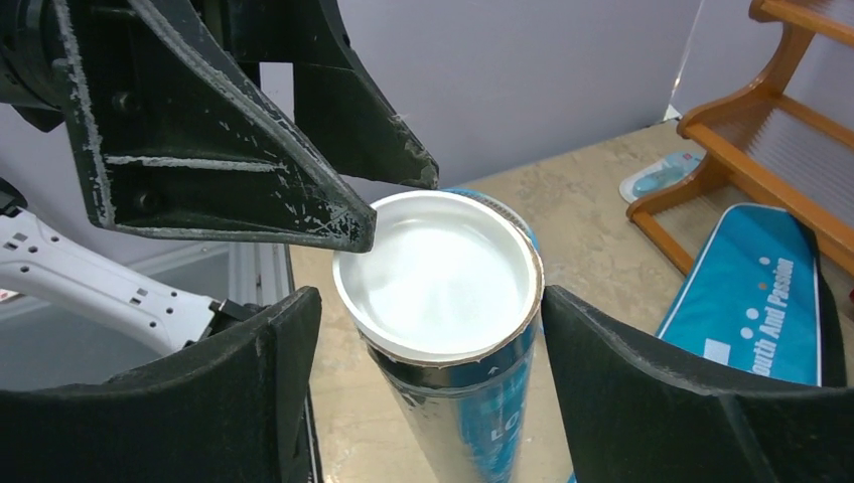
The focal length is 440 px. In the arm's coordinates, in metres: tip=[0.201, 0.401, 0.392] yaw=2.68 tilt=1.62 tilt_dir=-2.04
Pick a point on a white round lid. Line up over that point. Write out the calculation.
White round lid: pixel (440, 292)
Spot straight below the gripper: (430, 293)
Gap right in the image ~ 0.004 m
Gap up in the image ~ -0.004 m
Image right, in the arm's axes = (cos(yaw), sin(yaw)) = (cos(2.68), sin(2.68)) = (-0.895, 0.445)
Image up, in the arm's axes = (-sin(yaw), cos(yaw)) = (-0.445, -0.895)
Move = gap right * image right + gap up * image up = 0.004 * (-0.895, 0.445) + (-0.004) * (-0.445, -0.895) = (-0.002, 0.005) m
New position = tip + move = (0.201, 0.401) + (-0.002, 0.005) = (0.199, 0.406) m
Length of the move = sqrt((-0.002)**2 + 0.005**2) = 0.005 m
Already lined up (within 0.02 m)? 0.005 < 0.02, so yes
